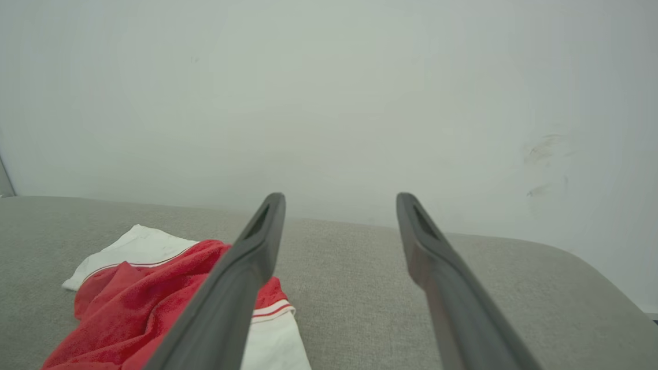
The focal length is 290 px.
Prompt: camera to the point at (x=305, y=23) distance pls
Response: 54.1 centimetres

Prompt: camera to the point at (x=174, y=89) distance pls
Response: 62.8 centimetres

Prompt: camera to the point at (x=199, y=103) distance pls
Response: 62.9 centimetres

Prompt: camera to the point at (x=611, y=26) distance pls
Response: 46.2 centimetres

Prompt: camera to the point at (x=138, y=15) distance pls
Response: 58.4 centimetres

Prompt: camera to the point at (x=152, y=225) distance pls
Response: 43.5 centimetres

